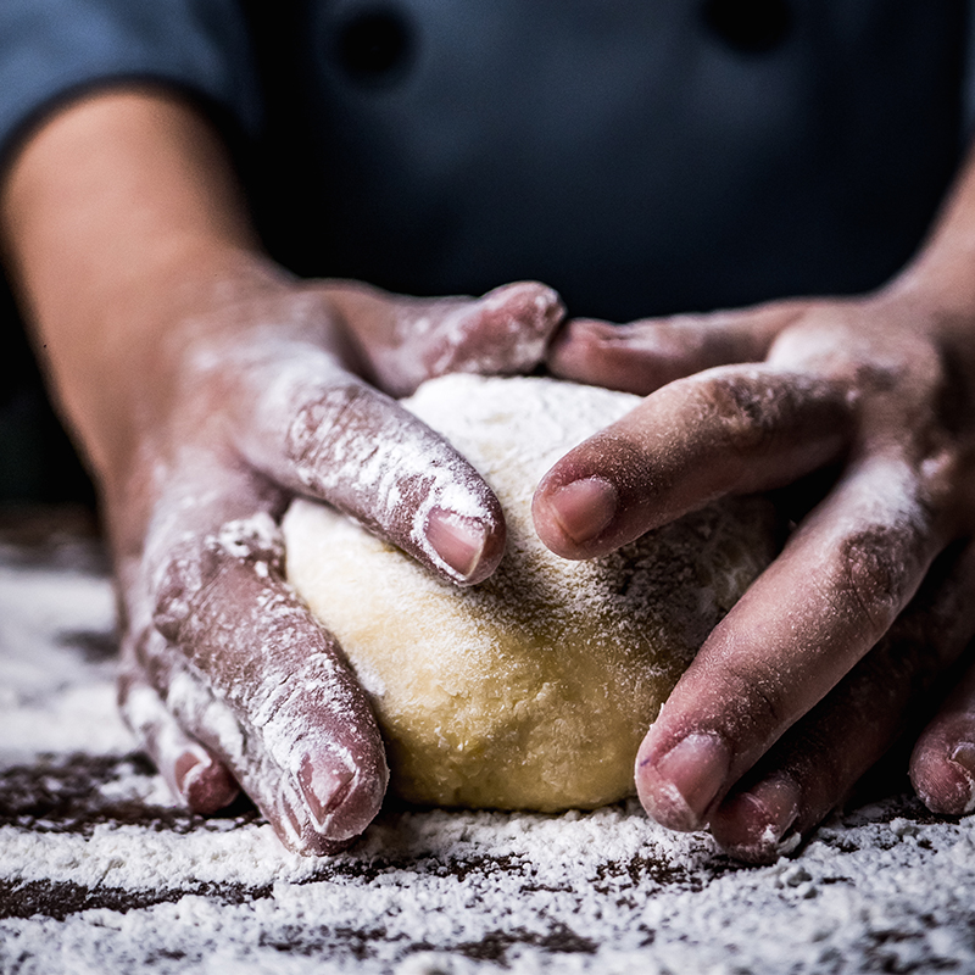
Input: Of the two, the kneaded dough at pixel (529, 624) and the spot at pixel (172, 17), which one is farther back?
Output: spot at pixel (172, 17)
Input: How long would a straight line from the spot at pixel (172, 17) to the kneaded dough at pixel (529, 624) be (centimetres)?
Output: 25.2
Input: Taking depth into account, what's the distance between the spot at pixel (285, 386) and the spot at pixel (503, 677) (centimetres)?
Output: 8.4
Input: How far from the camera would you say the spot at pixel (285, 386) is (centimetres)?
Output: 35.5
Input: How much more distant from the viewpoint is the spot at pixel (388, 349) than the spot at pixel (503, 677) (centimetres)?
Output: 5.6
